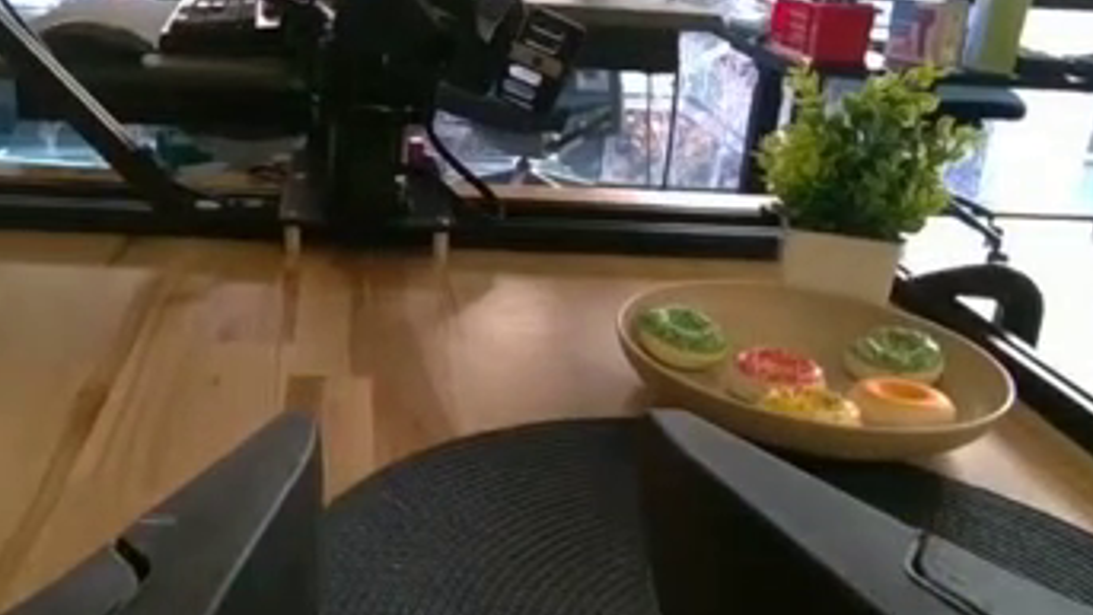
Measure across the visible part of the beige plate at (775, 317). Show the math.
Actual size ~ 19.1 cm
Opposite edges: (619, 334), (1003, 411)
Size in the image = sqrt((1003 - 619)**2 + (411 - 334)**2) = 392 px
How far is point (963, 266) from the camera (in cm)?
65.9
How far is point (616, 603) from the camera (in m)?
0.39
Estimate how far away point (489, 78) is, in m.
0.58
